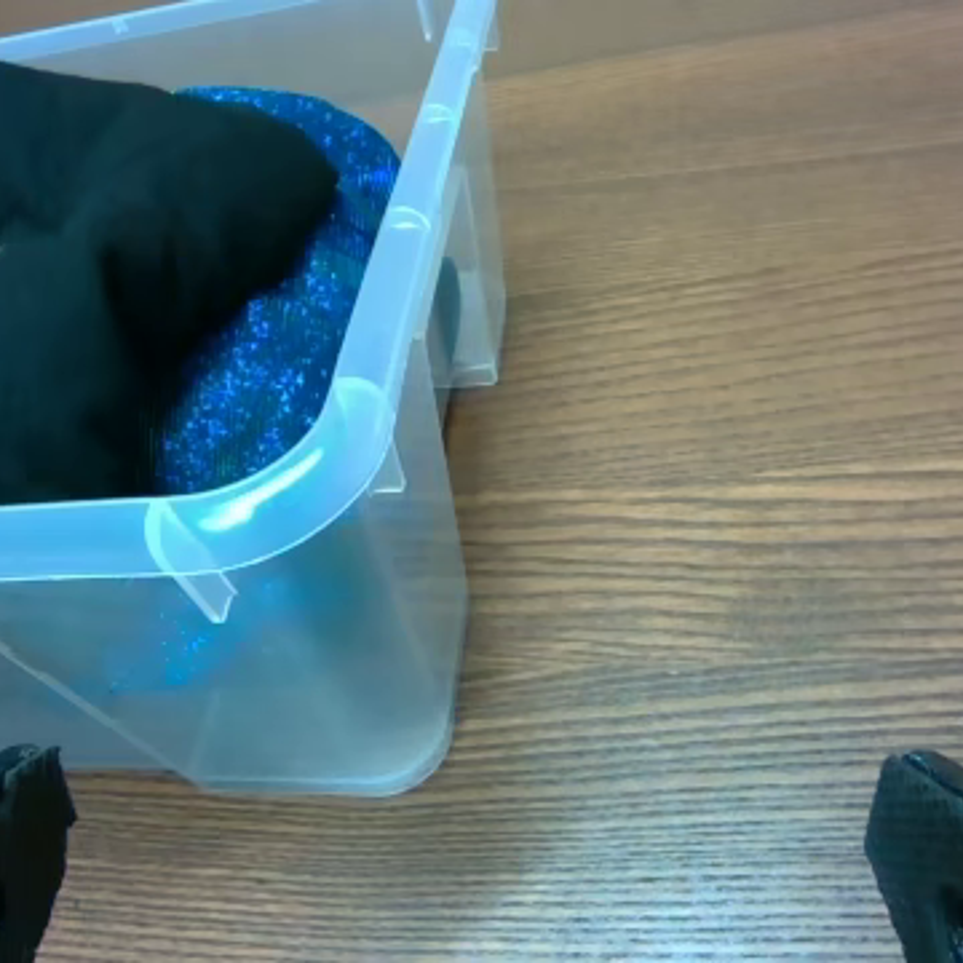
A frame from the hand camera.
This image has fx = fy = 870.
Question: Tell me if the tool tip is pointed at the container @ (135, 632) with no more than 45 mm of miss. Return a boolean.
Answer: False

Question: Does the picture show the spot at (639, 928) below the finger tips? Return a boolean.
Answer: True

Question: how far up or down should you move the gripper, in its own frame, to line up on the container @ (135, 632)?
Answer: Down 29 mm

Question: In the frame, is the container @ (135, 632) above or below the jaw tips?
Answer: Above

